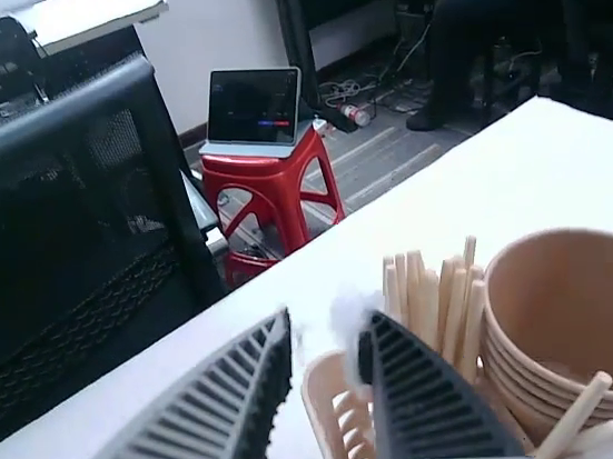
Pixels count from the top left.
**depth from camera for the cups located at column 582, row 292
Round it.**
22 cm.

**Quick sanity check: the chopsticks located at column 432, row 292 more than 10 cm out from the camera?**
Yep.

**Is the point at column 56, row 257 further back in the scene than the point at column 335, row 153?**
Nope.

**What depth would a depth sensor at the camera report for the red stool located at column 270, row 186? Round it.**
123 cm.

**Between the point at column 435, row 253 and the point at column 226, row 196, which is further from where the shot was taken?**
The point at column 226, row 196.

